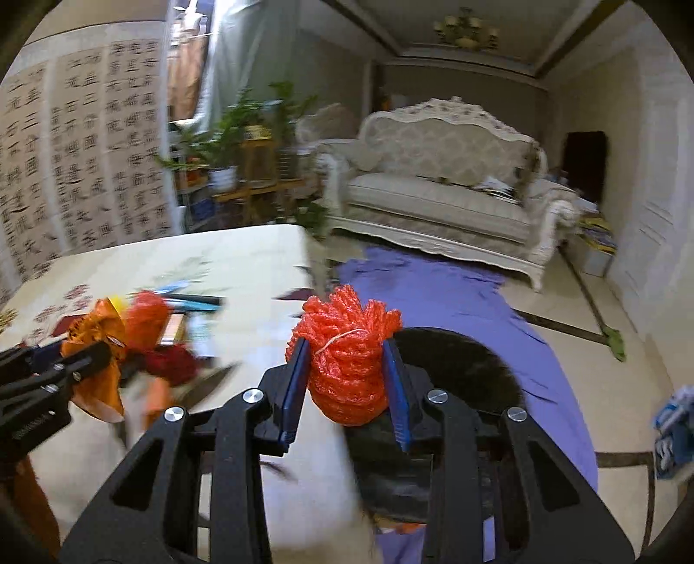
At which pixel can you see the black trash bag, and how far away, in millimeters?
(456,360), 372 millimeters

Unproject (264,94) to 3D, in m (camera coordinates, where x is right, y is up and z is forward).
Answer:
(-0.487, 1.095, 1.249)

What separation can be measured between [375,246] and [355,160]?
65.2 cm

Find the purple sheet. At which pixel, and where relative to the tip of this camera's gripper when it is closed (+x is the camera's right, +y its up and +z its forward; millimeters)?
[456, 295], offset (606, -50, 1276)

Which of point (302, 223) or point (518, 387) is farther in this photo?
point (302, 223)

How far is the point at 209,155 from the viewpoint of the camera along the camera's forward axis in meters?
1.287

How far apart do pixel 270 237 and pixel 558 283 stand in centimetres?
207.8

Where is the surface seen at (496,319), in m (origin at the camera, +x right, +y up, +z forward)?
(0.782, -0.204, 1.238)

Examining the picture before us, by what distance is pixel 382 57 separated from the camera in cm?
400.0

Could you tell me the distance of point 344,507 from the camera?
130 millimetres

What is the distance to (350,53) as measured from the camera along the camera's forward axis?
330.3 centimetres

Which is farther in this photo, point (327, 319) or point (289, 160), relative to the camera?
point (289, 160)

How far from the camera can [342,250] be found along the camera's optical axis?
6.049 ft

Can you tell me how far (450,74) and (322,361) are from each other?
5935 millimetres

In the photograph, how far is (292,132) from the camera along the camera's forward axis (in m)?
1.428

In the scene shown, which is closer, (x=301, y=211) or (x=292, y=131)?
(x=292, y=131)

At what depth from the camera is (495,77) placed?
3.441 meters

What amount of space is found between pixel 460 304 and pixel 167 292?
133.6cm

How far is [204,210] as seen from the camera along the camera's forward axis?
60.46 inches
